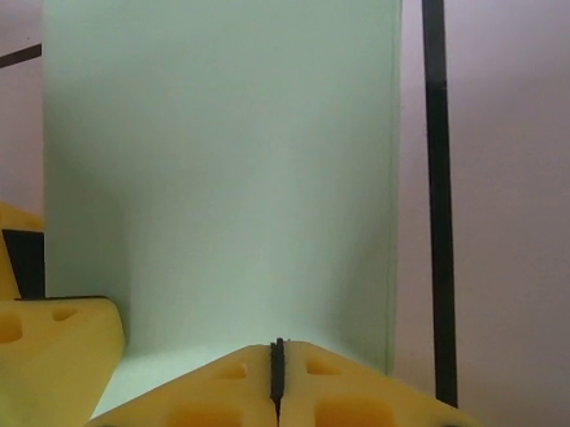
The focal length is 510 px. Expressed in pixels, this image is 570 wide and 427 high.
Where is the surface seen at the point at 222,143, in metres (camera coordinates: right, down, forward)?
(-0.014, -0.016, 0.116)

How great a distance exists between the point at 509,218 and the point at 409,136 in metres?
0.022

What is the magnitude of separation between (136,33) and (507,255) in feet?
0.324

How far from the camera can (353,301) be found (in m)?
0.102

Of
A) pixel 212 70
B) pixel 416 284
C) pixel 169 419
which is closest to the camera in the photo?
pixel 169 419

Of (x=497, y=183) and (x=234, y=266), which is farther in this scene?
(x=234, y=266)

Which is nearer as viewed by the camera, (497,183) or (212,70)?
(497,183)

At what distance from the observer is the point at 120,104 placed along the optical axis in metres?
0.128

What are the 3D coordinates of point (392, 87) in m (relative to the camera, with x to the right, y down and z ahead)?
(0.020, -0.023, 0.094)

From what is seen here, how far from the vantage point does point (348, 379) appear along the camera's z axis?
77mm

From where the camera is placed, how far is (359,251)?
10.1cm

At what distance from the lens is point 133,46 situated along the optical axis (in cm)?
12.6

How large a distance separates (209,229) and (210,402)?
5.3 centimetres

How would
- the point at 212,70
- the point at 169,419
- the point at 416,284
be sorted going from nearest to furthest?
the point at 169,419 → the point at 416,284 → the point at 212,70

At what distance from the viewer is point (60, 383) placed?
0.339 feet

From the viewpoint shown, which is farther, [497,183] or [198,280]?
[198,280]

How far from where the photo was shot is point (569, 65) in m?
0.078

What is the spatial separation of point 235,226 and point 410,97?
4.8cm

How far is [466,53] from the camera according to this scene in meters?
0.086

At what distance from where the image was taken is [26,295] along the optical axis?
0.145m

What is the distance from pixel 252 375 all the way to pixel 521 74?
0.208ft

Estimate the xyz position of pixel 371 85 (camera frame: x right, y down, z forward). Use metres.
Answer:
(0.016, -0.024, 0.096)
